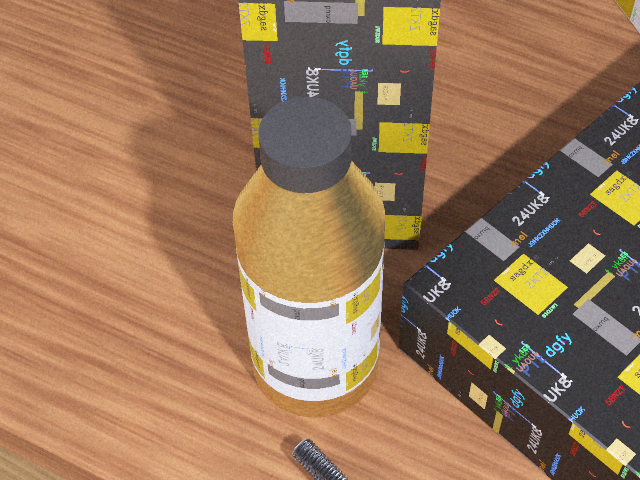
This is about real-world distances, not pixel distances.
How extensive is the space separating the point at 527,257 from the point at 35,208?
23.4 centimetres

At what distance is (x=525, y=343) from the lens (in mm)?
428

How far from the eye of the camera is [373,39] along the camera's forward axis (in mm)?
411

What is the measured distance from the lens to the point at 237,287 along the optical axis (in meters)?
0.508

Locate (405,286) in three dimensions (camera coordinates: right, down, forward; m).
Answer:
(0.034, 0.018, 0.446)

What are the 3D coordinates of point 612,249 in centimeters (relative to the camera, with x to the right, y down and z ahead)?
(11.7, 0.4, 45.2)

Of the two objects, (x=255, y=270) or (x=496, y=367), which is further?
(x=496, y=367)

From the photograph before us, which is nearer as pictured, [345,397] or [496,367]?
[496,367]

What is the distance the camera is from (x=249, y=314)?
431 millimetres

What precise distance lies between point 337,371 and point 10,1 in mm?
309

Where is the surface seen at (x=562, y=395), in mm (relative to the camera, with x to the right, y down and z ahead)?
(89, 57, 415)

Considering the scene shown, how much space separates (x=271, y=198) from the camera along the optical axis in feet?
1.232

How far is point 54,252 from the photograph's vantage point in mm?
521

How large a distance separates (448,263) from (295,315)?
0.077 meters

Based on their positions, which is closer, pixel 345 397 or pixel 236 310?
pixel 345 397

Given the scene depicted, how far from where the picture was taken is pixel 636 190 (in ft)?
1.540

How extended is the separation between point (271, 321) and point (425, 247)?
0.125m

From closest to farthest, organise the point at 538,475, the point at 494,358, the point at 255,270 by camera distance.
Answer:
the point at 255,270, the point at 494,358, the point at 538,475

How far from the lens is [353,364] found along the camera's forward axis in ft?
1.455

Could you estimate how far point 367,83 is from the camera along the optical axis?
0.430m

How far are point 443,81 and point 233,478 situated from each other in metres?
0.236

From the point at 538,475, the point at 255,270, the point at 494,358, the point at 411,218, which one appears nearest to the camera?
the point at 255,270

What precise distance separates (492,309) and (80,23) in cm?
29.6
